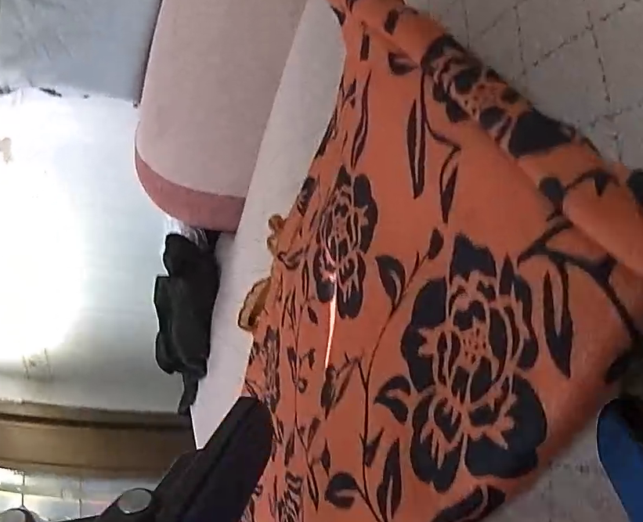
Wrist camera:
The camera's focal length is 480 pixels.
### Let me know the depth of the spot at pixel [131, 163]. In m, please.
0.992 meters

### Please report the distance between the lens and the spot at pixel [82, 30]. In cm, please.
69.3 centimeters

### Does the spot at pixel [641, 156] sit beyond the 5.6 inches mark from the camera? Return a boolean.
false

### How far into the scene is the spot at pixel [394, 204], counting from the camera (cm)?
17.7 centimeters

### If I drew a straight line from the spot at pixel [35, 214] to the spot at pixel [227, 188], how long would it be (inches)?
24.7 inches

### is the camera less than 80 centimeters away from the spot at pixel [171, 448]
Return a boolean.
false

